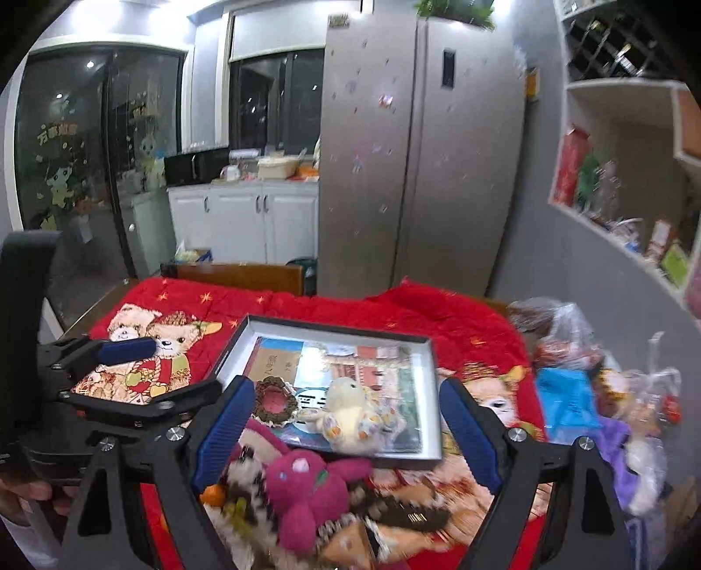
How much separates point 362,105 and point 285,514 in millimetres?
1239

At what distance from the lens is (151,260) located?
6.005ft

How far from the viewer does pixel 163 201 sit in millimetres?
1811

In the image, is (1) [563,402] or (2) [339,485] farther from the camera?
(1) [563,402]

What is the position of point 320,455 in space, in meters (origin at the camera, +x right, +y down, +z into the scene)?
(-0.026, 0.164, 0.255)

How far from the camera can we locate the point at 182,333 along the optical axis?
43.6 centimetres

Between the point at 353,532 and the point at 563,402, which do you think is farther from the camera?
the point at 563,402

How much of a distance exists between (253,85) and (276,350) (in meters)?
2.249

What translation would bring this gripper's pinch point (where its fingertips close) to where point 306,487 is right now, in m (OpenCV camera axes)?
(-0.036, 0.127, 0.067)

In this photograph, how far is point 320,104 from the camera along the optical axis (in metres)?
1.606

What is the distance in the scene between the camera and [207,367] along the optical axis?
1.247ft

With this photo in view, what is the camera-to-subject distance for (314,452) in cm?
25.4

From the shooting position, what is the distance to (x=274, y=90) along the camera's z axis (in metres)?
1.567

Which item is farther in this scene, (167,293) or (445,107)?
(445,107)

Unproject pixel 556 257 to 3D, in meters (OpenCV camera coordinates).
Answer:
(0.755, -0.162, 0.734)

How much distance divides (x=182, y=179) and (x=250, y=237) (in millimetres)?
742

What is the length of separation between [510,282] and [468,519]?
1.134 m

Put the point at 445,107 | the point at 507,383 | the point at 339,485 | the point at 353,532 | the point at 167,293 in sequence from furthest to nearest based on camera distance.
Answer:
the point at 445,107 > the point at 167,293 > the point at 507,383 > the point at 339,485 > the point at 353,532

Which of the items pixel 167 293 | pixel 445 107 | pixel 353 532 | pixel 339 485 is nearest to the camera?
pixel 353 532

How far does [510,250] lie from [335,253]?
0.865 meters

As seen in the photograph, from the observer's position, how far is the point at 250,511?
15.5cm

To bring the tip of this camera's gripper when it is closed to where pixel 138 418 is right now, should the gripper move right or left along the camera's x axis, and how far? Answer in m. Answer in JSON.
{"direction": "left", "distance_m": 0.097}

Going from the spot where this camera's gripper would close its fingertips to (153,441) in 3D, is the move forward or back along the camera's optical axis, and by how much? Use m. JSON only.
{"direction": "back", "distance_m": 0.069}

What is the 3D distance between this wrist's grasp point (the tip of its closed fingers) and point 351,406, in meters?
0.178

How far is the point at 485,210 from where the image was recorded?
3.446 feet

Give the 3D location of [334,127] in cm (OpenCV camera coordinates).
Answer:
(-4.6, -74.7, 97.1)

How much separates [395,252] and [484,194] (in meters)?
0.514
